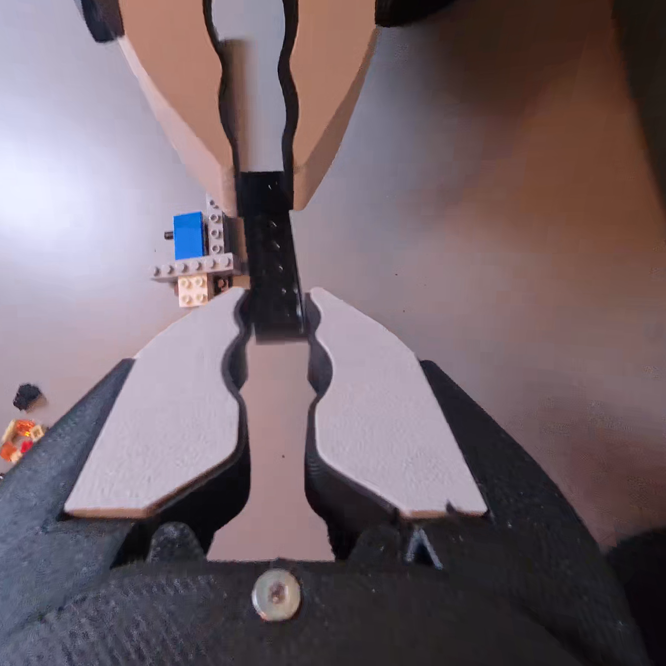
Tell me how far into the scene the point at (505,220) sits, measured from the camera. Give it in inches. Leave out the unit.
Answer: 7.7
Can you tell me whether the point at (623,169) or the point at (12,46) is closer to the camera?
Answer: point at (623,169)
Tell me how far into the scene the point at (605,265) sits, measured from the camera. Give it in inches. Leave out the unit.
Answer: 7.5
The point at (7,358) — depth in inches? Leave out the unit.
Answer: 8.8
